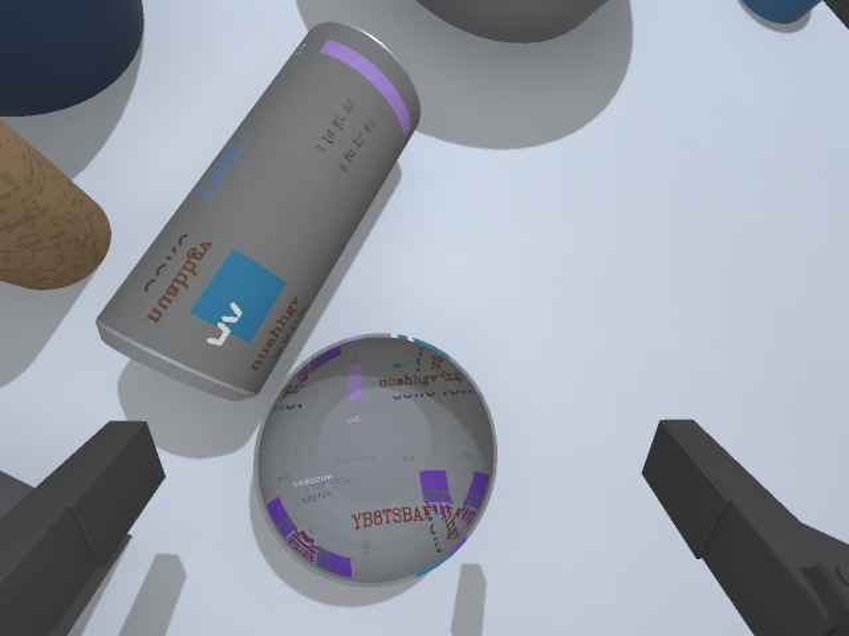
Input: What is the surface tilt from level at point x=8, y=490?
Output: 90°.
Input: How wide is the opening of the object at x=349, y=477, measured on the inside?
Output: 3 inches.
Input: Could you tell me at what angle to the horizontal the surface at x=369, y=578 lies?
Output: 82°.
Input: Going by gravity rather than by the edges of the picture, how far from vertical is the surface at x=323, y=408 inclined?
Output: 57°.
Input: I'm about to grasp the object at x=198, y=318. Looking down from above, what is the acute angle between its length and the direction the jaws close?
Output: 64°.
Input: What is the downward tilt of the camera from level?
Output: 75°.
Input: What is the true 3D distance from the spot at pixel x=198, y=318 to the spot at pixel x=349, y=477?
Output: 3 inches.
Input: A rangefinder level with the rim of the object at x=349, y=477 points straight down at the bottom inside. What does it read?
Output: 1 inch.
